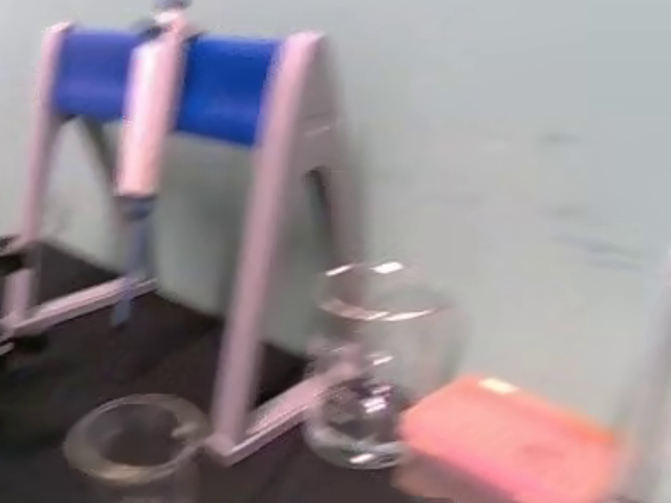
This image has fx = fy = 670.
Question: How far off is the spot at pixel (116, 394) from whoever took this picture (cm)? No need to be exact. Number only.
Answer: 51

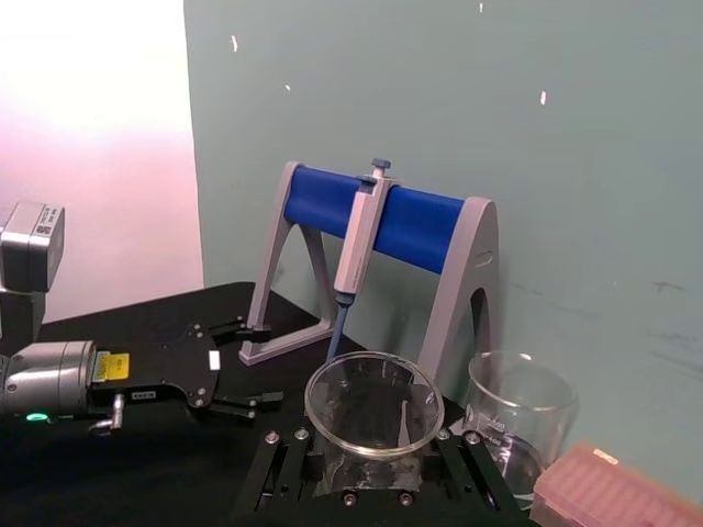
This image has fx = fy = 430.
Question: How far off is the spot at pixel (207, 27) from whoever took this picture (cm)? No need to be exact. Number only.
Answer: 87

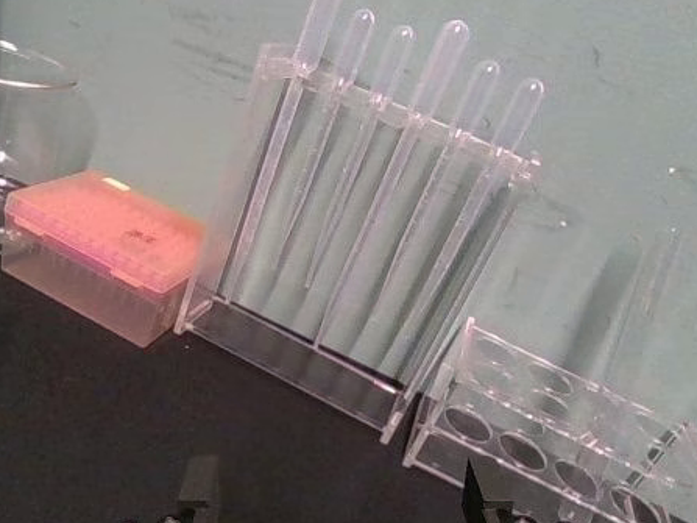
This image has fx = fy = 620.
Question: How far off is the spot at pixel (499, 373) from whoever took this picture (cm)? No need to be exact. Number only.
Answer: 37

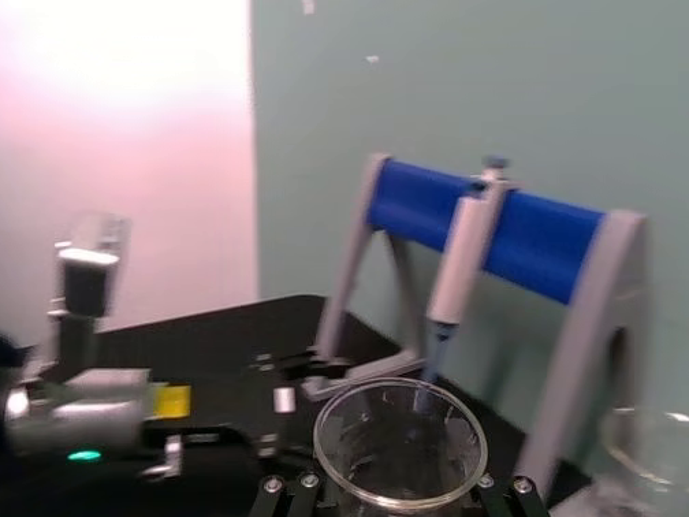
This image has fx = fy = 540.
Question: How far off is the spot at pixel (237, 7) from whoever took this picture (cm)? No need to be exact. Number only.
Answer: 99

